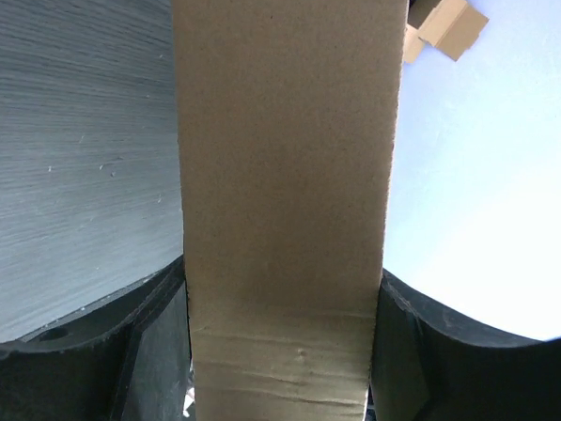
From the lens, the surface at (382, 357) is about 10.7 cm away.
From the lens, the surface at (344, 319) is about 11.3 cm away.
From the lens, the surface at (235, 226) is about 10.7 cm away.
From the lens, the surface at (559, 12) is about 64.6 cm away.
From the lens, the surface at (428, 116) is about 75.4 cm away.
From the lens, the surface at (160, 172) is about 29.0 cm away.
